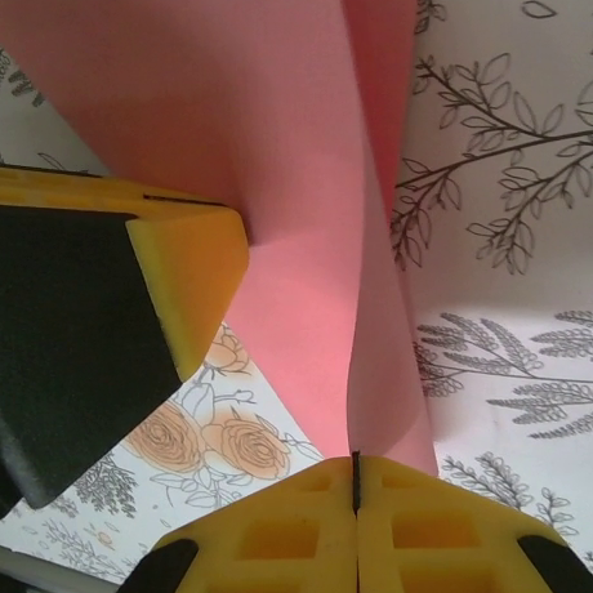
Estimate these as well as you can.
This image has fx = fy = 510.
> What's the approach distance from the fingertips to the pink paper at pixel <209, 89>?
Looks like 5.4 centimeters.
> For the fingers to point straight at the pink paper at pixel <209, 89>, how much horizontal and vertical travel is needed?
Correction is 3.3 centimeters to the left and 6.5 centimeters up.
